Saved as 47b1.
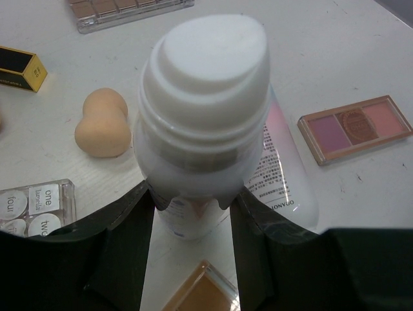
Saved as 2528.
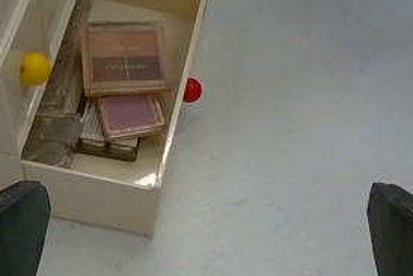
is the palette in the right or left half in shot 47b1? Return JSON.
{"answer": "right"}

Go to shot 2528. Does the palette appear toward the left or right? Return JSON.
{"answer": "left"}

